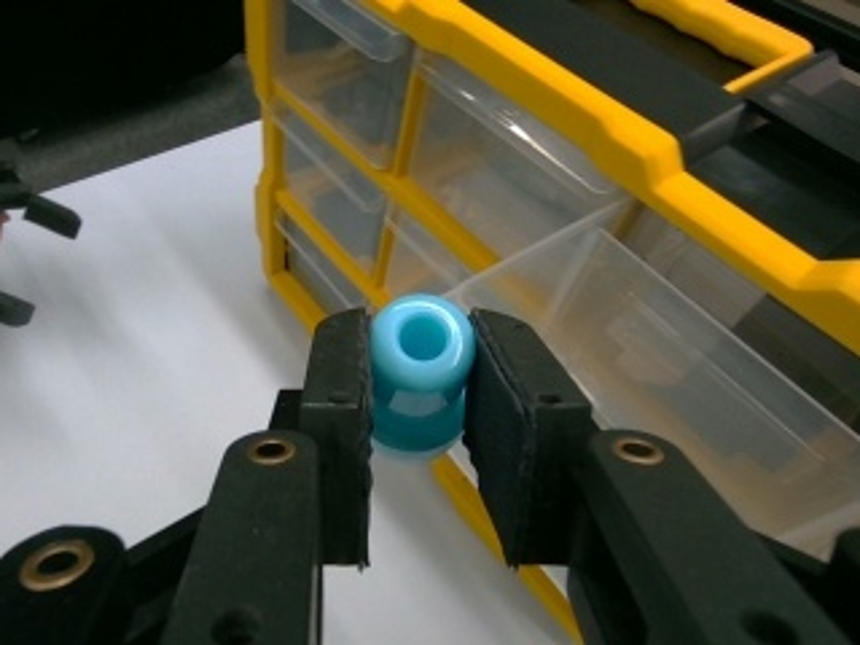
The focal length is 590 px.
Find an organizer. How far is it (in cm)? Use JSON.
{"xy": [536, 167], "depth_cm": 24.3}
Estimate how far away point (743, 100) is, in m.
0.22
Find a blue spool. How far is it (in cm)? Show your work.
Location: (420, 342)
Edge pixels: (423, 294), (423, 455)
Span in pixels = 455 - 294 = 161 px
Real span ≈ 3.0 cm
Distance from the camera = focal length · real span / span in pixels = 590 · 3.0 / 161 = 11.0 cm
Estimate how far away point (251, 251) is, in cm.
56.9
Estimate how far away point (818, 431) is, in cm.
17.1
